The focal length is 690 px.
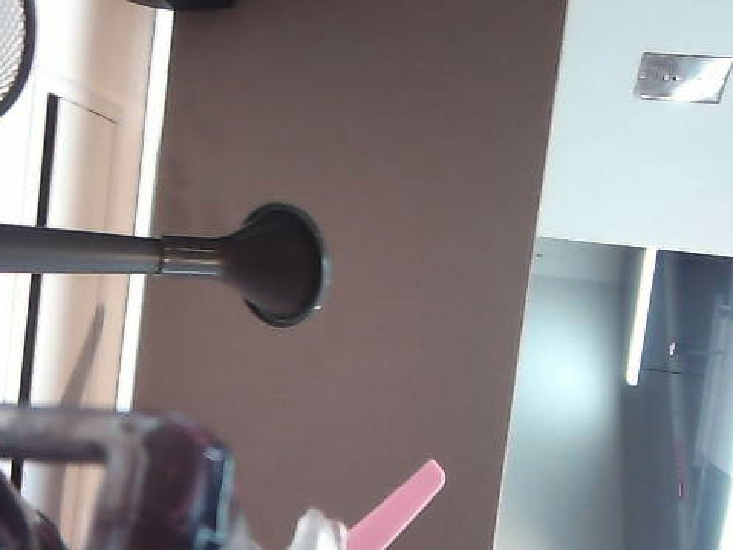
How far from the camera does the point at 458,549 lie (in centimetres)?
54.0

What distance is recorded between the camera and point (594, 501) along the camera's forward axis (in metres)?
4.999

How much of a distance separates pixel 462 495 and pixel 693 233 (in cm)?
177.0

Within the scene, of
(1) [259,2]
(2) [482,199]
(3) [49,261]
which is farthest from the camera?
(1) [259,2]

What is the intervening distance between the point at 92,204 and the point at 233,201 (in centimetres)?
11.3

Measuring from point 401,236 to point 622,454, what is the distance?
4.929 meters

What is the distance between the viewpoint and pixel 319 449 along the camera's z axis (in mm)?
568

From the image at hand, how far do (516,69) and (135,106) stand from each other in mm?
313

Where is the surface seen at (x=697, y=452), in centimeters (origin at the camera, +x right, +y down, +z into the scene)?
(218.4, 117.9, 469.3)

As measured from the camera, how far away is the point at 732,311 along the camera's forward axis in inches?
176.07

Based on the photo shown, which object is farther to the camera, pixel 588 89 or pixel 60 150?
pixel 588 89

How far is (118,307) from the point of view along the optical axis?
59.6cm

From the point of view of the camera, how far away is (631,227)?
210.9 cm

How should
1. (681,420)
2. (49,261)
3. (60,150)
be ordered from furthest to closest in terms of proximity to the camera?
(681,420), (60,150), (49,261)

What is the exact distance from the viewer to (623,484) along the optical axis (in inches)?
195.23

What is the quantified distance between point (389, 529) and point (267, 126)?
34.2 centimetres

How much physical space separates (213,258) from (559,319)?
5.077 metres

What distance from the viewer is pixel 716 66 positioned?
188.4cm

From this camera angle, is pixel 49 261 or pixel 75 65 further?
pixel 75 65

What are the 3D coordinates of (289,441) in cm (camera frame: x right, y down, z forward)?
(-6.4, 14.0, 57.4)

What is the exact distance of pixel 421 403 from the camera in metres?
0.549

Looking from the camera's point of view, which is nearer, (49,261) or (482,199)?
(49,261)

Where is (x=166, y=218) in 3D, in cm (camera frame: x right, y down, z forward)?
(-17.5, -5.0, 60.4)
